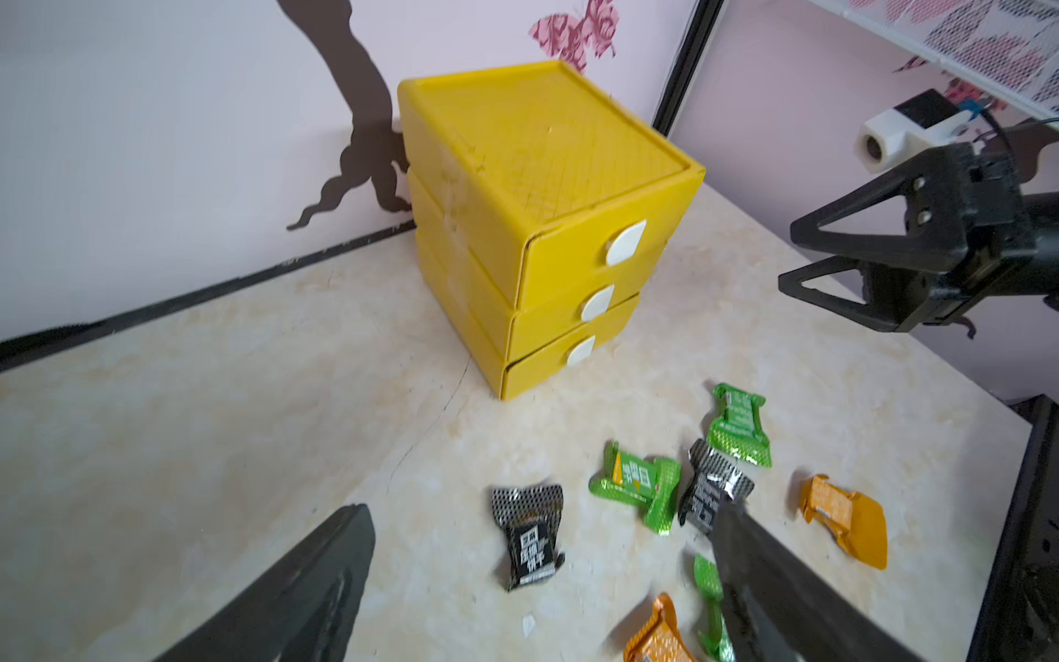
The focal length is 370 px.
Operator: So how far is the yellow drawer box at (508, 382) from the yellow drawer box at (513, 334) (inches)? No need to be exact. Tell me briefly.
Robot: Best guess: 3 in.
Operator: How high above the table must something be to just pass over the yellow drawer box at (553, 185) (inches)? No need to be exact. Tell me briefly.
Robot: It reaches 9 in.
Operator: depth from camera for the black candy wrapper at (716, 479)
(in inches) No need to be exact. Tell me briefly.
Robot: Roughly 15 in from the viewpoint.
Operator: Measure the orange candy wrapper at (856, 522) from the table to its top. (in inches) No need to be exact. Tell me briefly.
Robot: I'd say 1 in.
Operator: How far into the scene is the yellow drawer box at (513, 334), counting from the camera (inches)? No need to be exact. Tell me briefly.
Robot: About 12 in.
